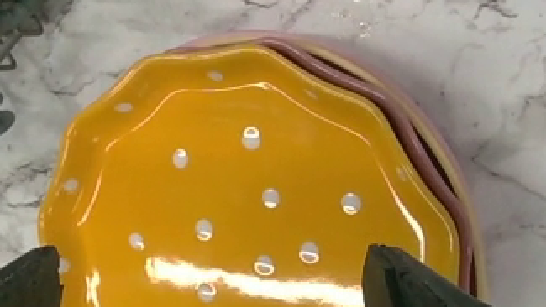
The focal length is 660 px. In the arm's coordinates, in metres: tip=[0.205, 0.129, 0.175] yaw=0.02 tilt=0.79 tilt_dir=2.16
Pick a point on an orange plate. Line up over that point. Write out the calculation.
Orange plate: pixel (252, 306)
Spot straight below the gripper: (372, 165)
Offset right in the picture ≈ -0.051 m
Offset up in the picture ≈ -0.067 m
Picture right, in the arm's axes = (cos(yaw), sin(yaw)) = (cos(0.02), sin(0.02)) = (1.000, 0.020)
Picture up, in the arm's axes = (-sin(yaw), cos(yaw)) = (-0.020, 1.000)
Move = offset right × picture right + offset up × picture up = -0.051 × (1.000, 0.020) + (-0.067) × (-0.020, 1.000) = (-0.050, -0.068) m
Target = tip + move = (0.205, 0.129) + (-0.050, -0.068) = (0.155, 0.061) m
Length of the move = √((-0.050)² + (-0.068)²) = 0.084 m
Lined up already (within 0.02 m)? 0.084 ≥ 0.02, so no
